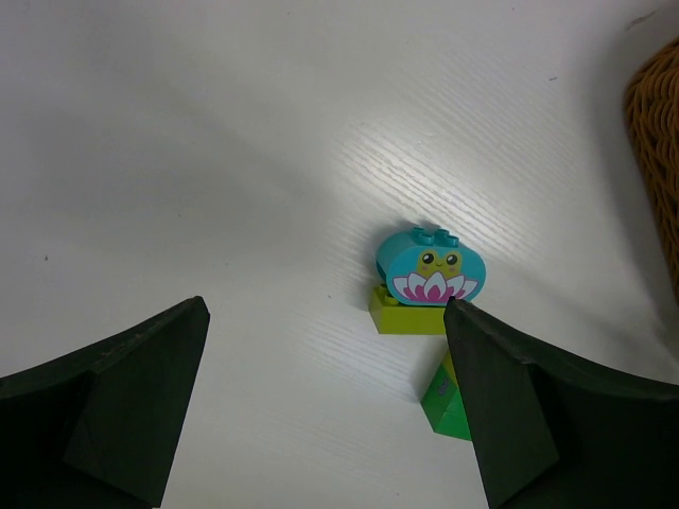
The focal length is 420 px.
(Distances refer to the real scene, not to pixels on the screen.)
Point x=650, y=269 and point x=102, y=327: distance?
389 mm
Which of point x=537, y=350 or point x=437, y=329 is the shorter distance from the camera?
point x=537, y=350
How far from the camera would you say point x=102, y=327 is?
265 mm
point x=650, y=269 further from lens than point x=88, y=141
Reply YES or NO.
YES
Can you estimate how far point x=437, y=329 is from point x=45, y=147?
251 mm
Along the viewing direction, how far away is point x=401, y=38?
235 mm
